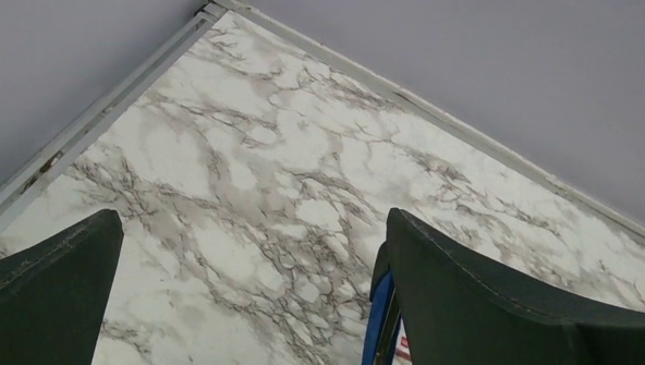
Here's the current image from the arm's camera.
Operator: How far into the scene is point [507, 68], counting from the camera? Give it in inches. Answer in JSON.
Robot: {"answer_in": 26.4}
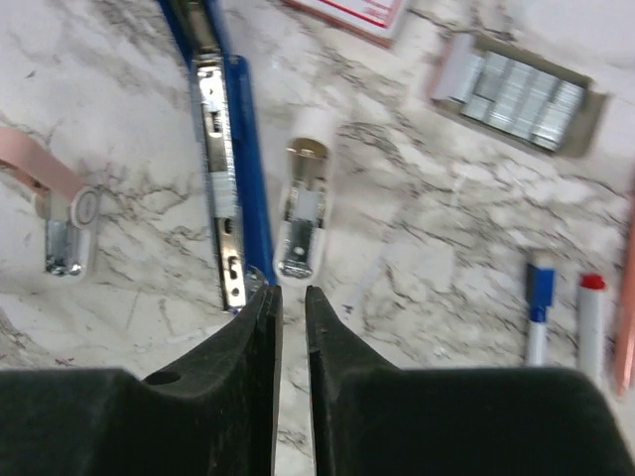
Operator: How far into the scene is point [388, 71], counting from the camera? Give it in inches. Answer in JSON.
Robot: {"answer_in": 9.4}
